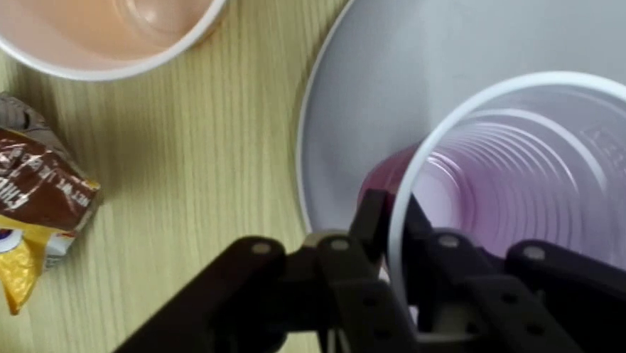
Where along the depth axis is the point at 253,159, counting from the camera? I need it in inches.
11.3in, roughly.
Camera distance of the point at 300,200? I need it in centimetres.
I'd estimate 29.1cm.
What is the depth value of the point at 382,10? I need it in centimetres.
Its depth is about 27.5cm.
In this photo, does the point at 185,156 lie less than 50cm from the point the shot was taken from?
Yes
